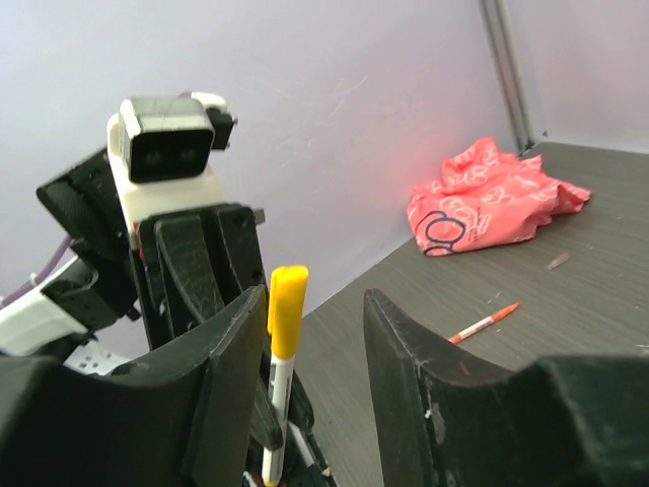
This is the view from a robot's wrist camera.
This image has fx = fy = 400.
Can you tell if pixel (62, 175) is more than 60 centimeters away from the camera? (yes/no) No
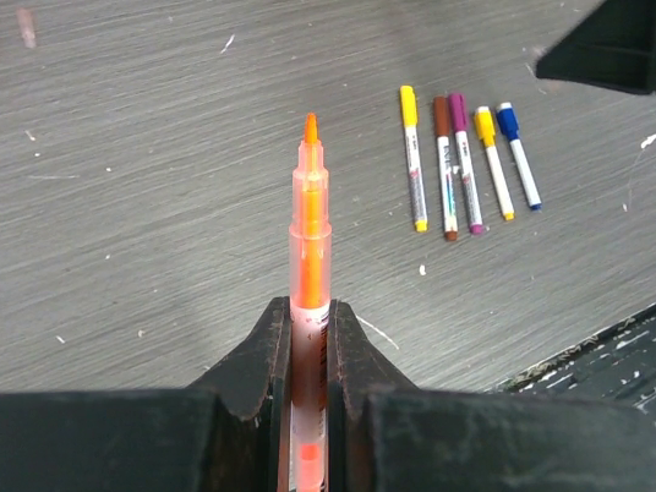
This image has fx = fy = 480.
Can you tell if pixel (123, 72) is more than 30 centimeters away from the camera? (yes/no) Yes
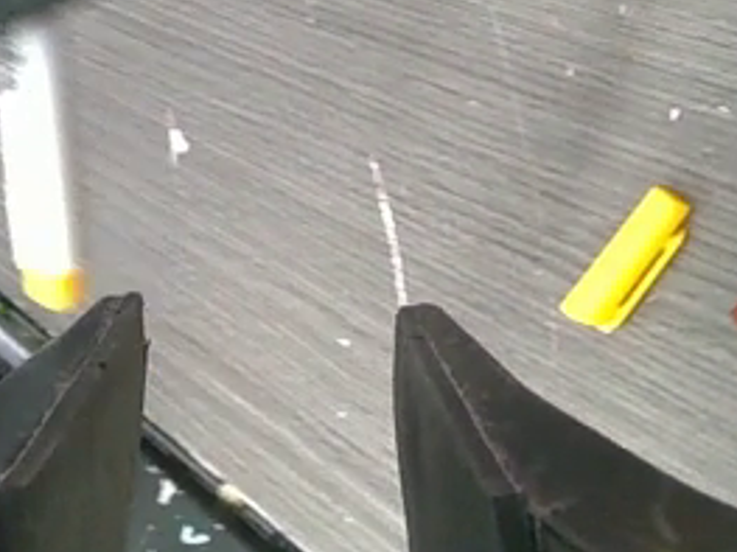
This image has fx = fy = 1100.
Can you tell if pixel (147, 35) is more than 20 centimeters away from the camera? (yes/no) Yes
